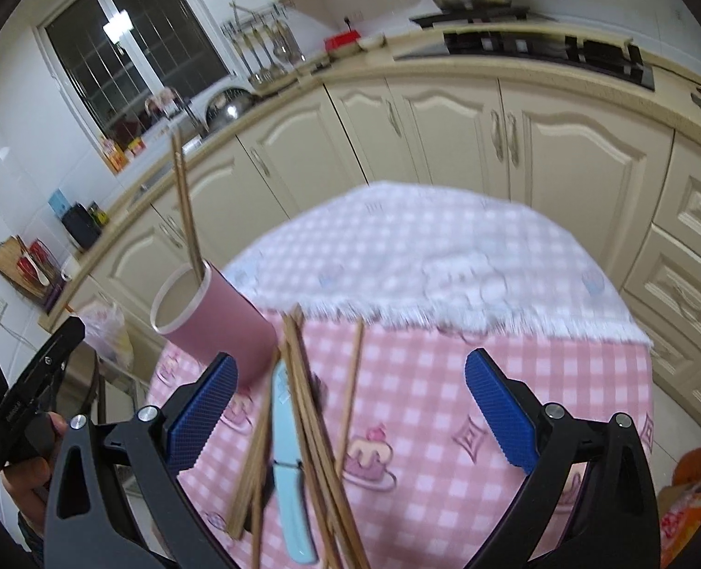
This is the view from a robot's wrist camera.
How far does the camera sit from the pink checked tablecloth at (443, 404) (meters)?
Approximately 0.193 meters.
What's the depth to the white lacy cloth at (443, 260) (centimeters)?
About 26.9 centimeters from the camera.
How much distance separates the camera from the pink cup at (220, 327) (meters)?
I'd say 0.225 meters.
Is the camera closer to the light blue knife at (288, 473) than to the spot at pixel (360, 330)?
yes
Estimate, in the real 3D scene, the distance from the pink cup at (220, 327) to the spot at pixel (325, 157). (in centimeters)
That's roughly 113.8 centimeters.
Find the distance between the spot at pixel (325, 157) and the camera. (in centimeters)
It's 118.9 centimeters away.
